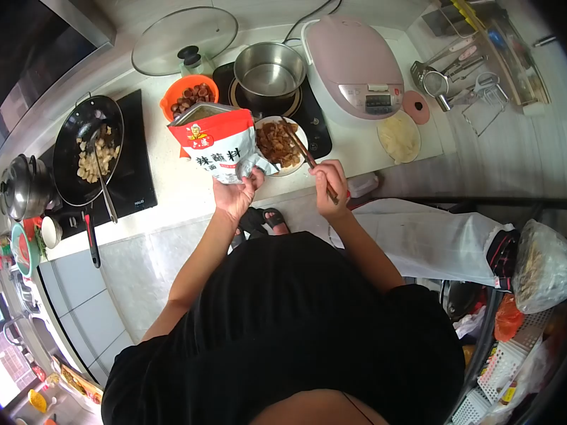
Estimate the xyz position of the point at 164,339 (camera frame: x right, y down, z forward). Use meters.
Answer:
(-0.152, 0.167, 0.216)

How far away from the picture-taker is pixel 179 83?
1.788 ft

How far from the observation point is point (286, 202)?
144.5 cm

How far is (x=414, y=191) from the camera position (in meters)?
1.01

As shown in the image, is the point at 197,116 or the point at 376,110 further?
the point at 376,110

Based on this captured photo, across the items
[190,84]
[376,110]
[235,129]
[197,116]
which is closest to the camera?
[235,129]

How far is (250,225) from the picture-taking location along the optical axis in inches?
55.76

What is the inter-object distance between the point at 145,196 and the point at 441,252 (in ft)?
2.76

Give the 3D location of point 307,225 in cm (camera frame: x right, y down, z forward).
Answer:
(16.1, 9.1, 148.5)

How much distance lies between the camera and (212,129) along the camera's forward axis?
0.32m

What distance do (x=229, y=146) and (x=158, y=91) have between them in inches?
21.01

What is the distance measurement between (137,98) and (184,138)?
0.54 m

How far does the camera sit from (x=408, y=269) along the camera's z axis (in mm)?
520

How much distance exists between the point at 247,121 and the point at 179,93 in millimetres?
428

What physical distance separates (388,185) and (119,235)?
145.7cm

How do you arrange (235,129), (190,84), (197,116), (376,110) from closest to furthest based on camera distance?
1. (235,129)
2. (197,116)
3. (376,110)
4. (190,84)

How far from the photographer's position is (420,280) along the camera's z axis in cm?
52.8

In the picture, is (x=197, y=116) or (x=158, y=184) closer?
(x=197, y=116)

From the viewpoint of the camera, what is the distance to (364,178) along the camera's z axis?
4.103 ft

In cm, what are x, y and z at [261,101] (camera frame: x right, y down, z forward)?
(-6.4, -34.5, 60.9)

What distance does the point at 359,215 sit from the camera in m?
0.77

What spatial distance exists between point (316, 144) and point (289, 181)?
5.55 inches

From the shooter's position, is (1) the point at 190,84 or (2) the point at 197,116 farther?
(1) the point at 190,84
